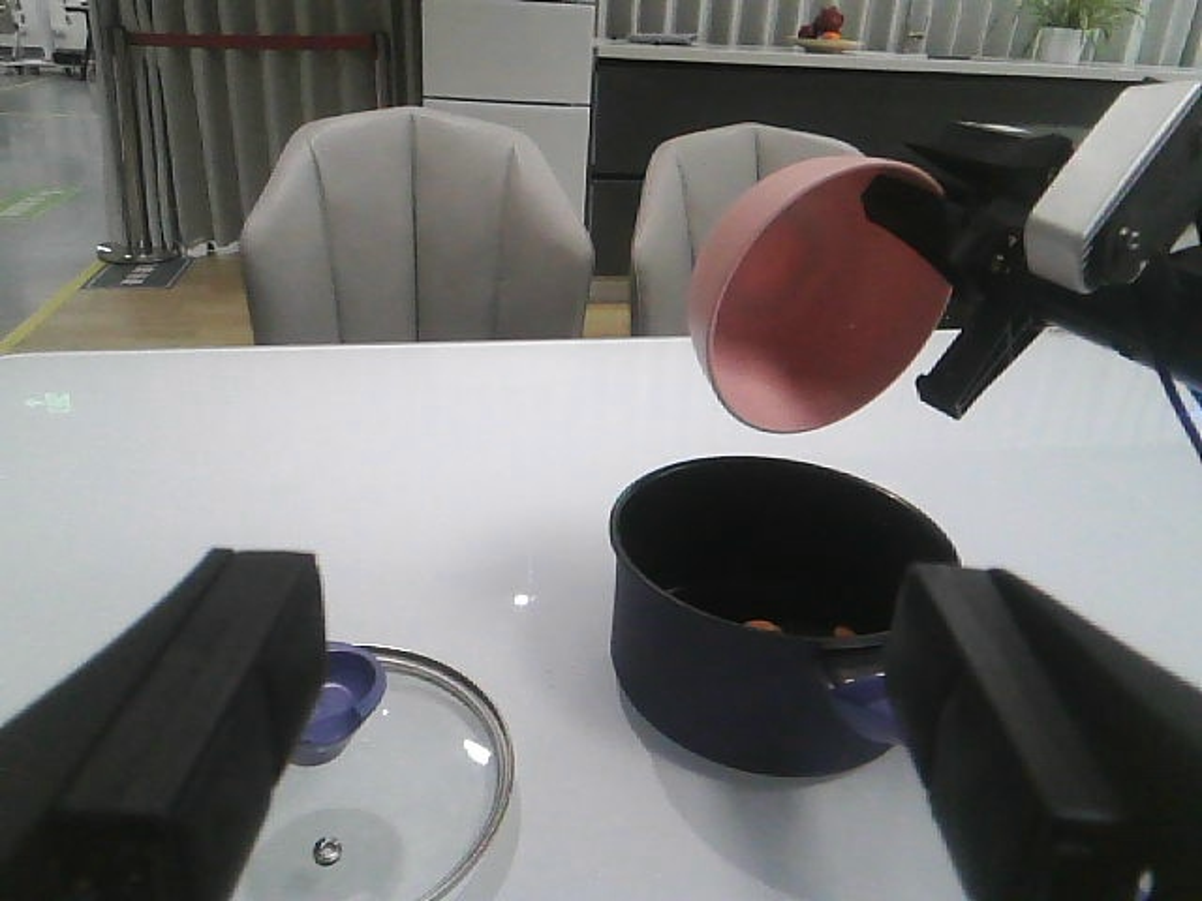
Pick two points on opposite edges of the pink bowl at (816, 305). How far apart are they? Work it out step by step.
True span ~ 12.5 cm
Opposite edges: (808, 161), (829, 423)
Apparent span = sqrt((829 - 808)**2 + (423 - 161)**2) = 263 px
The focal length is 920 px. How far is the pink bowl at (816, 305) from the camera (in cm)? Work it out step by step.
Distance from the camera = focal length * true span / apparent span = 920 * 12.5 / 263 = 43.7 cm
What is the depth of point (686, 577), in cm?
55.3
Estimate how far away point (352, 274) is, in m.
1.331
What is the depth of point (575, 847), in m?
0.393
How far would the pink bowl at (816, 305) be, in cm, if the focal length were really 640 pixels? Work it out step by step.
Distance from the camera = focal length * true span / apparent span = 640 * 12.5 / 263 = 30.4 cm
